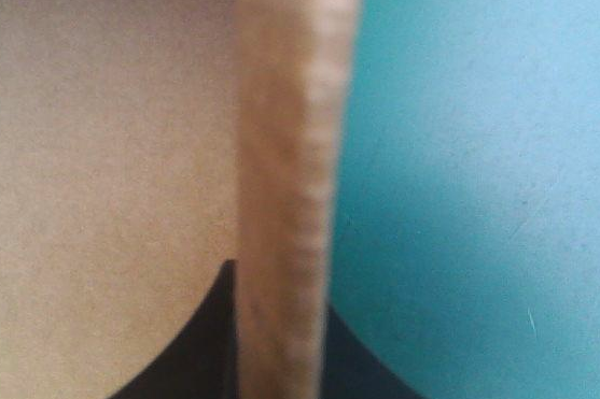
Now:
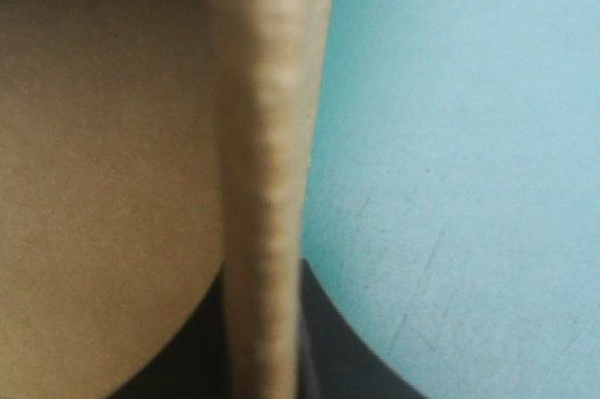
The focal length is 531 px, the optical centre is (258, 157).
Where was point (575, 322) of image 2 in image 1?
[521, 197]
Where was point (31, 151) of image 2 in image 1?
out of view
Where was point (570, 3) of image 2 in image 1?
out of view
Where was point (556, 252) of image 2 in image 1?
[499, 126]
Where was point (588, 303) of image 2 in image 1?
[535, 176]
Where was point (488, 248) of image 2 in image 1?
[426, 135]
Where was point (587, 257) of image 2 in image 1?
[534, 126]
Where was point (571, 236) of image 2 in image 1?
[516, 106]
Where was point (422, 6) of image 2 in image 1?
out of view
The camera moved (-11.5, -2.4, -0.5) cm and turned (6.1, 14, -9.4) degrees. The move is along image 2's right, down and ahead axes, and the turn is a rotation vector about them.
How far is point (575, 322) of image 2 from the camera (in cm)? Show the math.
Same point in image 1: (521, 197)
Lens distortion: small
Corrected for the turn = (521, 197) rotated by (-6.1, -14, 9.4) degrees = (364, 279)
Parallax in x = 364 - 575 = -211 px
Pixels from centre = 364 - 258 = 106 px
Depth = (focal length * move right - pixels from centre * move ahead) / parallax = (531 * (-11.5) - 106 * (-0.5)) / (-211) = (-6106.5 - (-53)) / (-211) = -6053.5 / (-211) = 28.7 cm
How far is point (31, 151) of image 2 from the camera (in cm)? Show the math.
Same point in image 1: out of view, so can't triangulate
Depth: about 17.6 cm
